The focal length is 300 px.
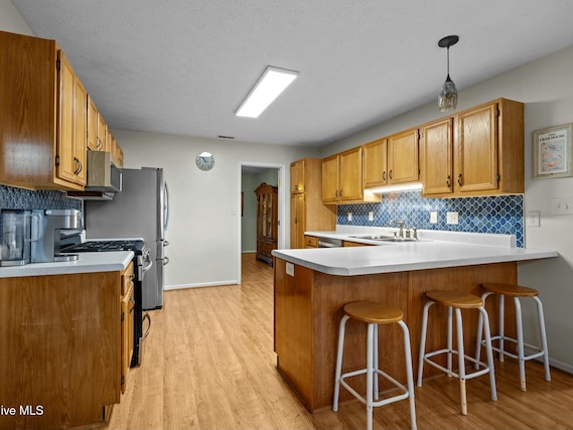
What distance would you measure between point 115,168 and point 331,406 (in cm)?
256

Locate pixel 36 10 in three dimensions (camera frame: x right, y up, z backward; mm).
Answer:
(-1542, 1260, -1783)

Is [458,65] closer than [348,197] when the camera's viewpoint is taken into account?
Yes

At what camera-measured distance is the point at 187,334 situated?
2861 millimetres

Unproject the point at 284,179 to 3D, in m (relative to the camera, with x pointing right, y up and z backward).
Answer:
(-0.05, 0.63, -5.35)

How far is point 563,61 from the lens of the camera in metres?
2.34

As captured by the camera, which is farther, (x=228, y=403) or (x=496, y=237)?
(x=496, y=237)

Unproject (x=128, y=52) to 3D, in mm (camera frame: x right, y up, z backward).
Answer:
(-1225, 1253, -2267)

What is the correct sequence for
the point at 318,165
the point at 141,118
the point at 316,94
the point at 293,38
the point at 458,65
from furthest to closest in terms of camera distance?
the point at 318,165, the point at 141,118, the point at 316,94, the point at 458,65, the point at 293,38

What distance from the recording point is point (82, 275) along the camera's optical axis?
1566 mm

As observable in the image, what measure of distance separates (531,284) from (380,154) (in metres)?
1.96

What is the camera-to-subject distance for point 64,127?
1649mm

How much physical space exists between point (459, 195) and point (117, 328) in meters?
2.88

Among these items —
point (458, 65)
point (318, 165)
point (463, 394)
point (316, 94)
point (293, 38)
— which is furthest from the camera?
point (318, 165)

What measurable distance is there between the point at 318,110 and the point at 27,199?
2.93 meters

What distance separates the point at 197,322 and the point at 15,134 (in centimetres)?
236

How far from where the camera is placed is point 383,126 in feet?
13.5

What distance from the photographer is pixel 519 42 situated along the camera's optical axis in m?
2.24

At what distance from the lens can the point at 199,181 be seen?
15.4ft

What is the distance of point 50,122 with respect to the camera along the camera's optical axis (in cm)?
151

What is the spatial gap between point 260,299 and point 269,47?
3.04m

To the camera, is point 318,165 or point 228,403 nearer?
point 228,403

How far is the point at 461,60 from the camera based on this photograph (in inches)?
97.7
